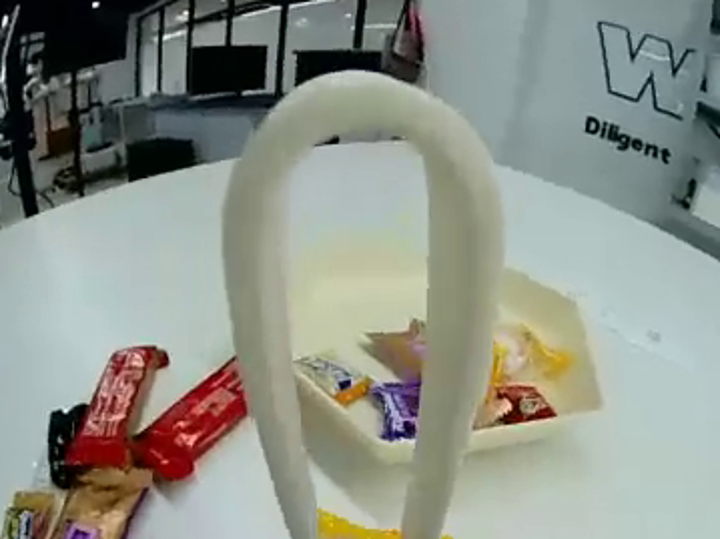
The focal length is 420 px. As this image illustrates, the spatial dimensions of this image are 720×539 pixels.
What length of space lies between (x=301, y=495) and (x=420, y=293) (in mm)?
264

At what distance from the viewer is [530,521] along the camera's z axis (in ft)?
0.503

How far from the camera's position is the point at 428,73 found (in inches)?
94.44

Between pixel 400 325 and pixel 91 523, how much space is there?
216mm

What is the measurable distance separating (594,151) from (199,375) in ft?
8.419

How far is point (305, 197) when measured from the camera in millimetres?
549

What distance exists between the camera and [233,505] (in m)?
0.152

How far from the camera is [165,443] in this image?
0.532 feet

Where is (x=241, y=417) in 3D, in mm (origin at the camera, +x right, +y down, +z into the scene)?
(-59, 71, 193)

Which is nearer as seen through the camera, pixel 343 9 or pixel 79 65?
pixel 79 65

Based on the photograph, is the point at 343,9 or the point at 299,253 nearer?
the point at 299,253

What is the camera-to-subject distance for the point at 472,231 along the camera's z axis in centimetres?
4.6

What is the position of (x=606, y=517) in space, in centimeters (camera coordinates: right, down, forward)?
(12.3, 11.3, 15.4)

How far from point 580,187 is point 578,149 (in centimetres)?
23.5

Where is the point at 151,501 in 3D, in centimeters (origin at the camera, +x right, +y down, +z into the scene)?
(-9.2, 9.5, 14.6)

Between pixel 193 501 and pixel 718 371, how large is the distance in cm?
43.5

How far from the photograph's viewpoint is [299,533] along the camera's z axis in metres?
0.064

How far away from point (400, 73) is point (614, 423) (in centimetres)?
251.3

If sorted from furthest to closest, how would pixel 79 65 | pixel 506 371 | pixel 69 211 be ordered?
pixel 79 65
pixel 69 211
pixel 506 371

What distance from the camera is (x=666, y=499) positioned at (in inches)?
6.38

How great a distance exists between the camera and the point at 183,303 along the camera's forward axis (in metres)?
0.294

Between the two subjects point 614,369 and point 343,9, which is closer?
point 614,369

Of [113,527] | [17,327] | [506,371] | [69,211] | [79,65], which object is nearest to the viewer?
[113,527]
